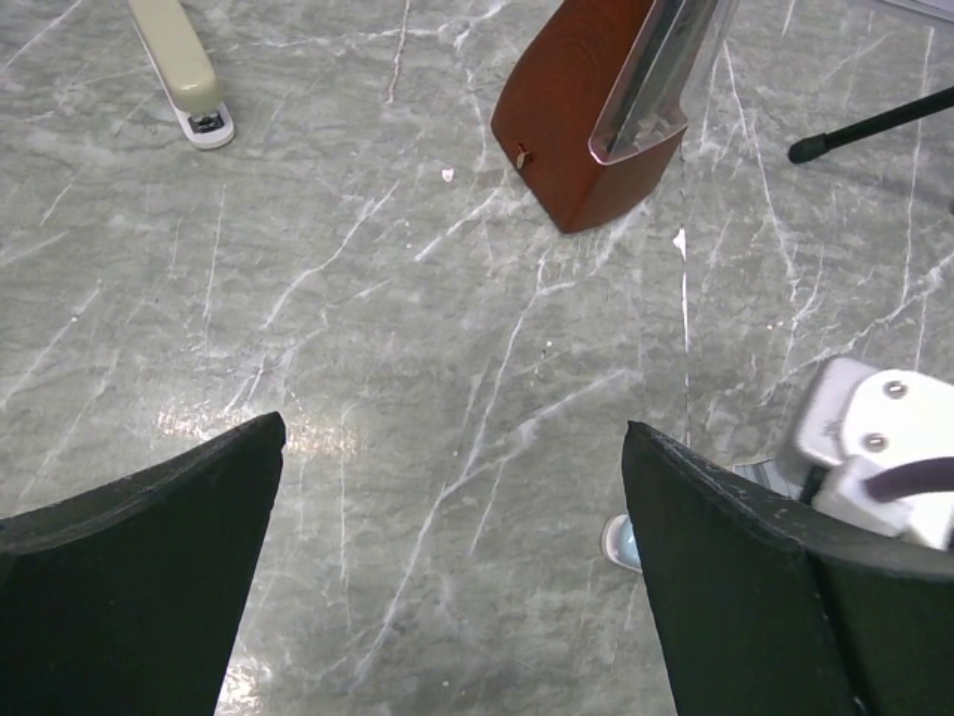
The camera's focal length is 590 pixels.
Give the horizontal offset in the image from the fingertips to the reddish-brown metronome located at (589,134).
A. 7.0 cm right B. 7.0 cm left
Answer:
A
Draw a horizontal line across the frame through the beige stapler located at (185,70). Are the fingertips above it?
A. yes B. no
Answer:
B
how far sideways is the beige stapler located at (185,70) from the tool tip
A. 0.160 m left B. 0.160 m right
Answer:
A
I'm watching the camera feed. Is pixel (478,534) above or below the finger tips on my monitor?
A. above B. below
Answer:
B
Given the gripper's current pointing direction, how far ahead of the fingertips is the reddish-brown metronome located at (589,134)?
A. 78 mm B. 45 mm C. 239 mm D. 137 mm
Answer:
C
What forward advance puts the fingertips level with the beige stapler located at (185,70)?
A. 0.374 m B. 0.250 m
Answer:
B
